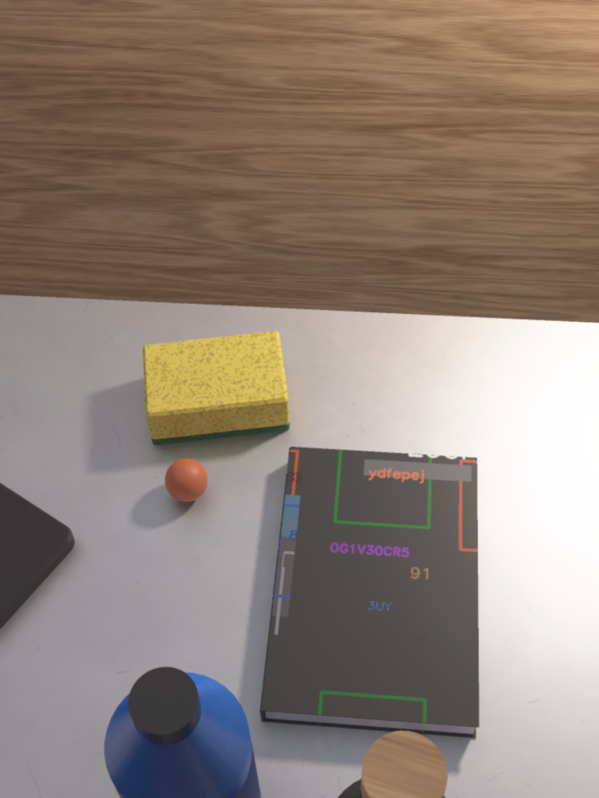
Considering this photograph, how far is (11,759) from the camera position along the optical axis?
2.065 ft

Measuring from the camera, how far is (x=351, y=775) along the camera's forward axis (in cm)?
61.9

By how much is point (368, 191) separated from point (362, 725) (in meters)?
0.567

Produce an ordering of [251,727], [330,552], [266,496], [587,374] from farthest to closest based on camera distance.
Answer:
[587,374]
[266,496]
[330,552]
[251,727]

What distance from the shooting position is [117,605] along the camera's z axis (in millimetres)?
684

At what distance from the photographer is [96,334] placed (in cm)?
81.3

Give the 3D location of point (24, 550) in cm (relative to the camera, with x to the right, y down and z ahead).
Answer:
(-17.2, 9.5, 69.5)

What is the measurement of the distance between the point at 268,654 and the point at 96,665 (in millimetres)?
105

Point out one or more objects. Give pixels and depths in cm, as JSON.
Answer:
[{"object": "ball", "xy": [186, 480], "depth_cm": 70.6}, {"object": "sponge", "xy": [215, 388], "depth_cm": 73.6}]

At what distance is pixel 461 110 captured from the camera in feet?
3.172

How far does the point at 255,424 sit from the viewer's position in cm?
74.7

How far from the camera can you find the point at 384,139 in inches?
39.39

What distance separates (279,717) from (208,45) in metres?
0.568

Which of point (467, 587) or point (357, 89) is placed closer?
point (467, 587)

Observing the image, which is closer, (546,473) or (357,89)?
(546,473)

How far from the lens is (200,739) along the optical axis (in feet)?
1.598

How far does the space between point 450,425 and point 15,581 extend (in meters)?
0.301

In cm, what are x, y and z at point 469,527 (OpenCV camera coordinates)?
(10.5, 8.0, 68.9)
